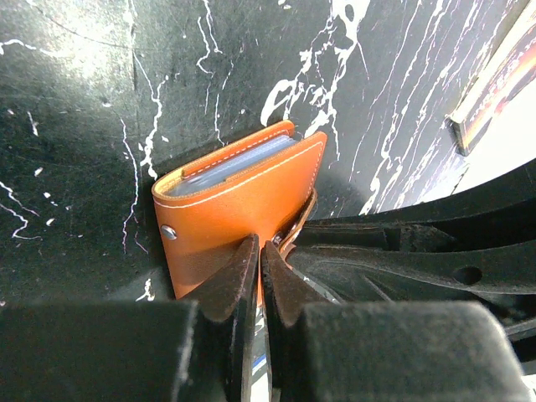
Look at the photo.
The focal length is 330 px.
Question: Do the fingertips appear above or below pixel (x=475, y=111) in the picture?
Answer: below

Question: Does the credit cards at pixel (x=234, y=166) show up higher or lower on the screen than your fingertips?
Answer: higher

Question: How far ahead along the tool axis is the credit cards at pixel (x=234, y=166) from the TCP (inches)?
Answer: 0.3

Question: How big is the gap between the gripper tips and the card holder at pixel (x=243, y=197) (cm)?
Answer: 3.4

